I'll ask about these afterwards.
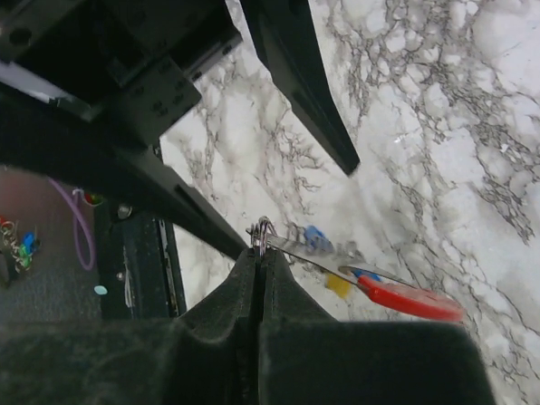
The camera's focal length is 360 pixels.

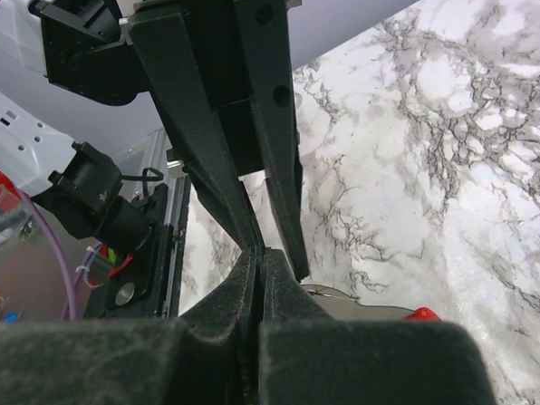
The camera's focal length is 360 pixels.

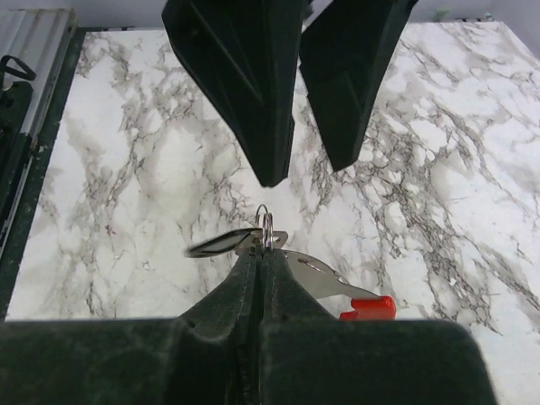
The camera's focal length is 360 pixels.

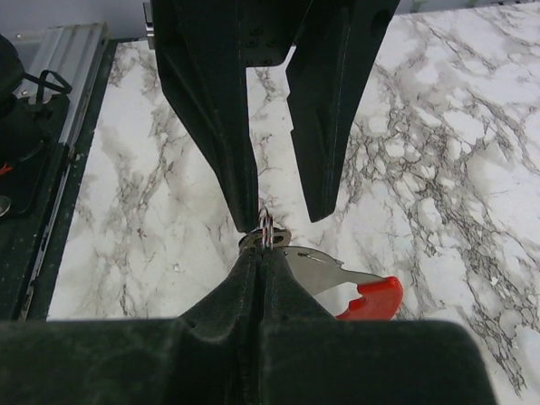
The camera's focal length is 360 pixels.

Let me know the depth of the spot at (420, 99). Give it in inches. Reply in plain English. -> It's roughly 17.8 in from the lens.
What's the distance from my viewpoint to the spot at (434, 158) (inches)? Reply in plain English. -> 15.5 in, roughly.
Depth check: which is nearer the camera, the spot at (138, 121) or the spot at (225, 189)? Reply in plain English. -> Should be the spot at (225, 189).
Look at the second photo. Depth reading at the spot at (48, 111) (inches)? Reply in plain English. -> Approximately 26.4 in.
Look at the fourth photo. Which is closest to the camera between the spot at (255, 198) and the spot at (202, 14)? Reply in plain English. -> The spot at (202, 14) is nearer the lens.
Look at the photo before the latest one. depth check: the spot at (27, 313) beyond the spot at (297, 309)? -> Yes.
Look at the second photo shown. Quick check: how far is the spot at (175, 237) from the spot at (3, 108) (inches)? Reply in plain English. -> Just about 9.0 in.
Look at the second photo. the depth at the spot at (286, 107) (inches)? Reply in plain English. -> It's 6.1 in away.
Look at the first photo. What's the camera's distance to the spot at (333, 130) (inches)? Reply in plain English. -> Roughly 6.0 in from the viewpoint.
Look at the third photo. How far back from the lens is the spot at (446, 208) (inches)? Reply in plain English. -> I'd estimate 14.9 in.
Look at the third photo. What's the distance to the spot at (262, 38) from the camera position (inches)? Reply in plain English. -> Close to 5.1 in.
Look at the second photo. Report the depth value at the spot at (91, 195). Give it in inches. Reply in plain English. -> 15.8 in from the camera.
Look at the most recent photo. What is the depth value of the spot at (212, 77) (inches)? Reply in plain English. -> 4.4 in or so.
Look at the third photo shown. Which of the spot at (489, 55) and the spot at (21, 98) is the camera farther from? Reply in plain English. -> Probably the spot at (489, 55).
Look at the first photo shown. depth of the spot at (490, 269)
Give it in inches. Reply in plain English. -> Estimated at 12.0 in.
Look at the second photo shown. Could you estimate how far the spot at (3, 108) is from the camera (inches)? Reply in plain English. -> 13.7 in.
